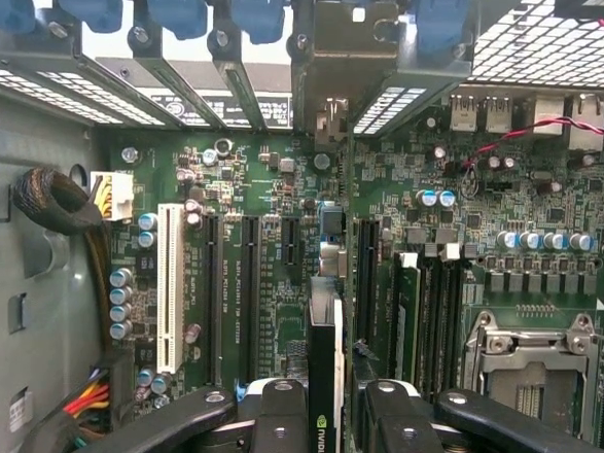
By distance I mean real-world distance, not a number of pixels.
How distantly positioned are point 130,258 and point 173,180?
0.05m

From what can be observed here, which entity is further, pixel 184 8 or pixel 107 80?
pixel 107 80

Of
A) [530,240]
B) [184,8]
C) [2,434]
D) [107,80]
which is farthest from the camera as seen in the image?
[530,240]

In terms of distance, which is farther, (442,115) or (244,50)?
(442,115)

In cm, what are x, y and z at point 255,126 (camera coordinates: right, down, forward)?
(-2.3, -4.9, 19.9)

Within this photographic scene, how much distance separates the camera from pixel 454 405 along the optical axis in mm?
96

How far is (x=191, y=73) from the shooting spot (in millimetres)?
121

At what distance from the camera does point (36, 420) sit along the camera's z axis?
0.552 ft

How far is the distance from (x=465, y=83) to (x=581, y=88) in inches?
2.07

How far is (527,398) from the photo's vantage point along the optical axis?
8.70 inches

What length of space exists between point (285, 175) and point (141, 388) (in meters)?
0.14

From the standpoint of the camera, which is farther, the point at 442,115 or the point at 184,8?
the point at 442,115

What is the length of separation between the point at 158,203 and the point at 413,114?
0.442 feet

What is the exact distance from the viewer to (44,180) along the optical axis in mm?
155

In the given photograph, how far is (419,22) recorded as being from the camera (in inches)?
3.70

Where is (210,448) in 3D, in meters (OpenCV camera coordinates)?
(-0.020, 0.050, 0.090)

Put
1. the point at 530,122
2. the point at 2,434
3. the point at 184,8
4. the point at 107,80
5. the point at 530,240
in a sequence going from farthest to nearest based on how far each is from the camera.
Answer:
the point at 530,240
the point at 530,122
the point at 2,434
the point at 107,80
the point at 184,8

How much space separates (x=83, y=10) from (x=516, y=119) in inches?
7.53

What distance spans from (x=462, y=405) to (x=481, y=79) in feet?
0.45

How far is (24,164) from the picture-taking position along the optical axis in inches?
6.19

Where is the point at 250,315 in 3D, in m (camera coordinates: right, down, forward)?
(-0.028, 0.048, 0.217)

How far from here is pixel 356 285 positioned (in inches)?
8.50

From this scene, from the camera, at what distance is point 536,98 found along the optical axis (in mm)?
186
